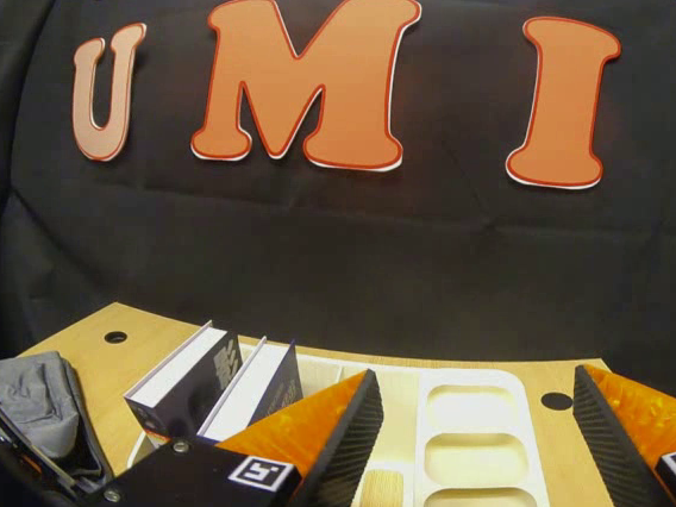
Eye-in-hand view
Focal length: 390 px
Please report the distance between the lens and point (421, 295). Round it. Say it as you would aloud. Sixty-three centimetres.
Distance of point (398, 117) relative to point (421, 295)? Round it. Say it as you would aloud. Thirty-three centimetres.
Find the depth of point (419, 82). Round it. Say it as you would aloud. Forty-nine centimetres.
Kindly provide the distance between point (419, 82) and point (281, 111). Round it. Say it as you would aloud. Twenty-two centimetres.
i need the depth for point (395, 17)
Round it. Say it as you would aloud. Forty-six centimetres.
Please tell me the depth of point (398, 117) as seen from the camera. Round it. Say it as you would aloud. Fifty-one centimetres.
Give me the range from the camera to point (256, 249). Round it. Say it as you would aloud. Sixty-seven centimetres.
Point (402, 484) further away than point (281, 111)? No.
